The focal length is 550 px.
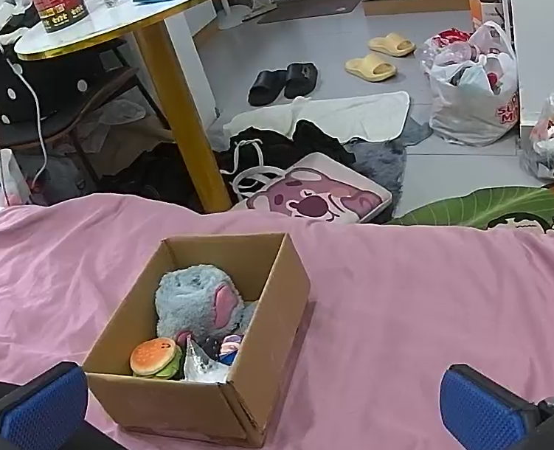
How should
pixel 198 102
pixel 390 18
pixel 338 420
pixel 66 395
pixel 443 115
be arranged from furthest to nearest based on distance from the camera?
pixel 390 18, pixel 198 102, pixel 443 115, pixel 338 420, pixel 66 395

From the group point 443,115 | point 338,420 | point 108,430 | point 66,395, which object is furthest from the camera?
point 443,115

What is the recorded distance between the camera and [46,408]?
105mm

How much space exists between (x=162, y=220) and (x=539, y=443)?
2.376 feet

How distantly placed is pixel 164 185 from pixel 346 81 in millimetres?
897

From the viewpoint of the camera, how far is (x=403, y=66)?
1.990 metres

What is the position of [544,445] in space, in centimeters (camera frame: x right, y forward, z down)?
(4.2, 7.3, 3.4)

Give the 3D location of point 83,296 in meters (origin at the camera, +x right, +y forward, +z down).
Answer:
(-0.256, 0.696, 0.095)

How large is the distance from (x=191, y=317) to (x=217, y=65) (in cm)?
219.9

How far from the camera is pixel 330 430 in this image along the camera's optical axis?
45.0 centimetres

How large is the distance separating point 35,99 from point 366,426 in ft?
4.215

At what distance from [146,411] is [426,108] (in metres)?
1.495

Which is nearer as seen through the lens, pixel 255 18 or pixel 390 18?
pixel 390 18

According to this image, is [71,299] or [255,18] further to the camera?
[255,18]

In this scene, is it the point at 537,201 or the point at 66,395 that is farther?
the point at 537,201

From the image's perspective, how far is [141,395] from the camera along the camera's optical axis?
43.4 centimetres

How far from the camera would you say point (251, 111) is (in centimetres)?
197.6

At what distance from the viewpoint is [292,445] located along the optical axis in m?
0.445

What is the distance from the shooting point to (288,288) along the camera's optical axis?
0.521 meters

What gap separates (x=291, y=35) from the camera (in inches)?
103.04

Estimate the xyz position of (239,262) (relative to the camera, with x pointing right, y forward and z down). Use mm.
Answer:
(-39, 578, 39)

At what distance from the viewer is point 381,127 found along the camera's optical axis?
5.515ft

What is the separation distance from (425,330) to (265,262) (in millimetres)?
176
